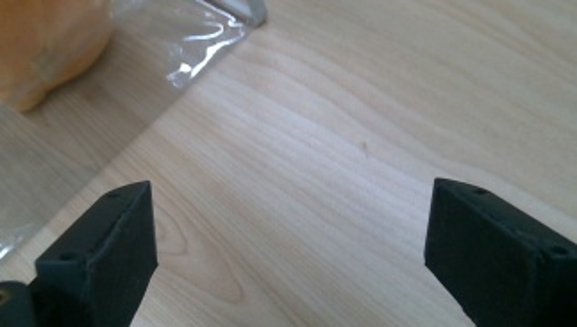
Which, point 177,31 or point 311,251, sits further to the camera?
point 177,31

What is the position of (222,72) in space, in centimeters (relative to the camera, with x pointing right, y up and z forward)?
(-4.1, 5.6, 23.8)

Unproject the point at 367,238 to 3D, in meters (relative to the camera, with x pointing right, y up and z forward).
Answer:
(0.038, -0.037, 0.194)

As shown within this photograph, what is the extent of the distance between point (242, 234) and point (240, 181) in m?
0.029

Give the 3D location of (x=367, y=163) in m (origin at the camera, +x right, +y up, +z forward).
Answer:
(0.041, 0.000, 0.211)

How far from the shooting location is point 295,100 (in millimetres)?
229

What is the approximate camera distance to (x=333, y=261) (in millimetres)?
189

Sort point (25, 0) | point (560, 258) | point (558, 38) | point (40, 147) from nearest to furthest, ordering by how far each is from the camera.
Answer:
point (560, 258), point (25, 0), point (40, 147), point (558, 38)

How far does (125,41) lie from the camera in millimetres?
249

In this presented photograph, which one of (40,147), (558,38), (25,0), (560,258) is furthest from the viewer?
(558,38)

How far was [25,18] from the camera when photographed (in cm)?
18.9

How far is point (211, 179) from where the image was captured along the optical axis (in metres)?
0.206

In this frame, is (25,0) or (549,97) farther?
(549,97)

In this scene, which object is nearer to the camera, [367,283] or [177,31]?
[367,283]

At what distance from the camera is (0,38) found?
0.614 ft

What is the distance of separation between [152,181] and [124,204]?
0.129m

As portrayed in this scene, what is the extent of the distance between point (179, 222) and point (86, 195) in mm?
55

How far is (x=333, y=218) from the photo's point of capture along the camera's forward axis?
0.198 metres

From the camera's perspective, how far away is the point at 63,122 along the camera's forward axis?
221 millimetres

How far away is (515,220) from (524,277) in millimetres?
12

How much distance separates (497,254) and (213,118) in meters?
0.174

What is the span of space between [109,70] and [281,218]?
14.5 centimetres

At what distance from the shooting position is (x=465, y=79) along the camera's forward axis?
0.236 metres
